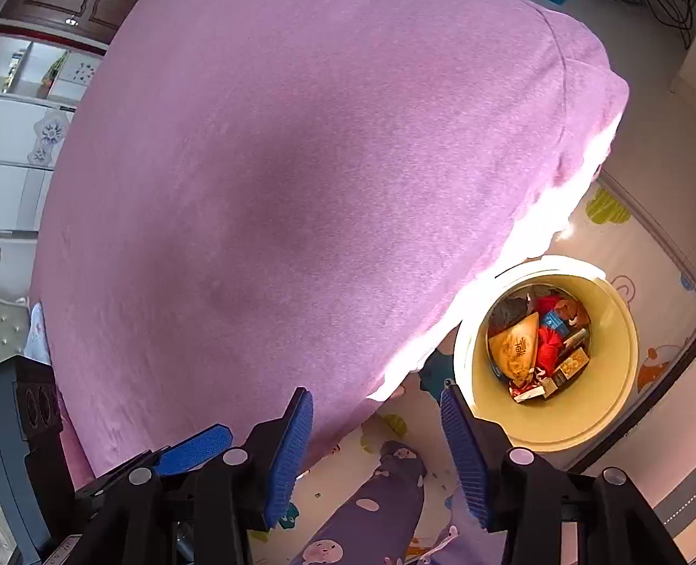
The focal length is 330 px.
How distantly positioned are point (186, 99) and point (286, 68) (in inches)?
8.71

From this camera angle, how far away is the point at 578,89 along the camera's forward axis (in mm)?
189

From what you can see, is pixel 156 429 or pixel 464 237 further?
pixel 156 429

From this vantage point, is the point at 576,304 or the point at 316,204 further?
the point at 576,304

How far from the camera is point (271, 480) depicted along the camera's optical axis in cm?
7.1

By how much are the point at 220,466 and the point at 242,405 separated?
10.93 inches

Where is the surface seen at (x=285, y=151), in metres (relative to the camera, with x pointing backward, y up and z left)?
(-0.294, 0.125, 0.060)

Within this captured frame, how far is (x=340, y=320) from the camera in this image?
10.73 inches

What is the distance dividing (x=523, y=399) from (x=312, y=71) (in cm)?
63.6

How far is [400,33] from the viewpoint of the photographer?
24.7 centimetres

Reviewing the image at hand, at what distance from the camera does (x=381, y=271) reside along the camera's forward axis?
255mm

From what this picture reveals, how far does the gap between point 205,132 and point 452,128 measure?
322 mm

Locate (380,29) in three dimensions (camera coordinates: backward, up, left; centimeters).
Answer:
(-25.9, 25.5, -2.6)

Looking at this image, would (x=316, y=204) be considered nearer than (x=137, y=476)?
No

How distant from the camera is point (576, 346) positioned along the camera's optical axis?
55.1cm

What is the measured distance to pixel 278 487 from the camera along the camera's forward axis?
7.3 cm

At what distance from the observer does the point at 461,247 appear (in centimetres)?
24.0
